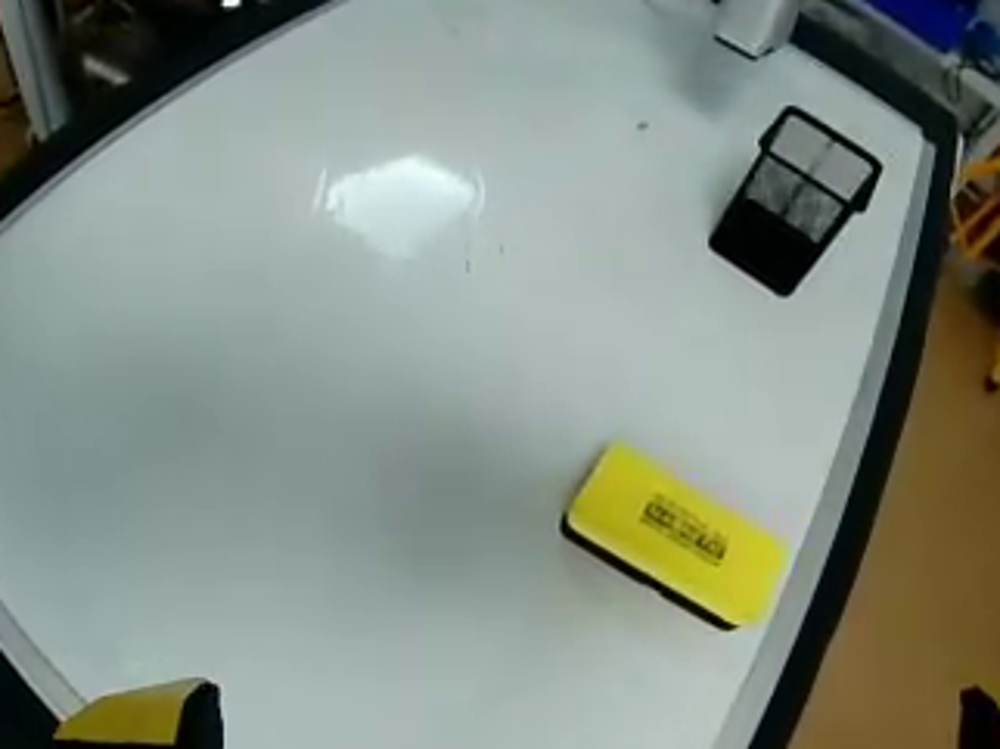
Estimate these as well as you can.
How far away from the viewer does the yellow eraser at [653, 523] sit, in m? 0.314 metres
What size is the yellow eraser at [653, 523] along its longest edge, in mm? 109 millimetres
